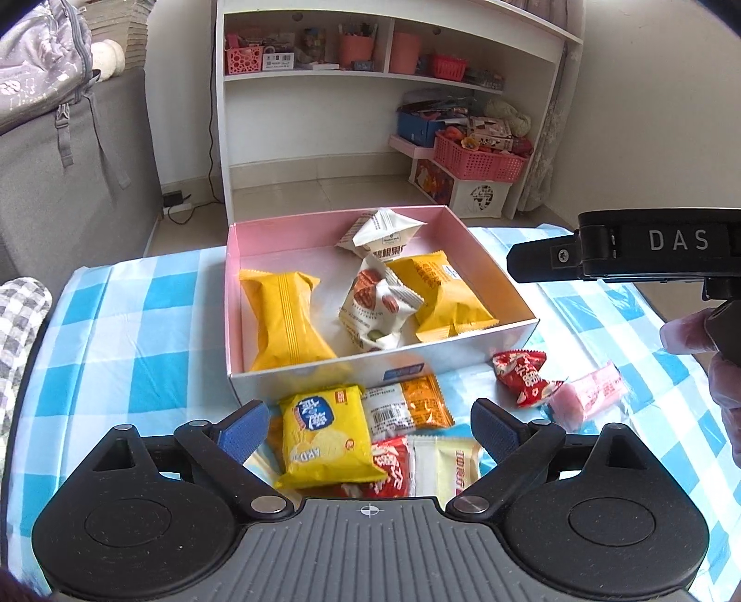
Quick check: how far is the white-orange packet located at (407, 408) from the blue-checked tablecloth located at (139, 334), in cm? Just the number.
24.8
Identify the one closer to the camera: the yellow chip packet located at (324, 435) or the pink packet located at (588, 398).
yellow chip packet
Which is nearest the camera out of the red packet located at (393, 468) and the blue-checked tablecloth?
red packet
Determine the physical width of the yellow chip packet located at (324, 435). In cm, please. Just the number.
5.2
Estimate how far from the lens the red candy is. In cm, please. Just the number.
25.0
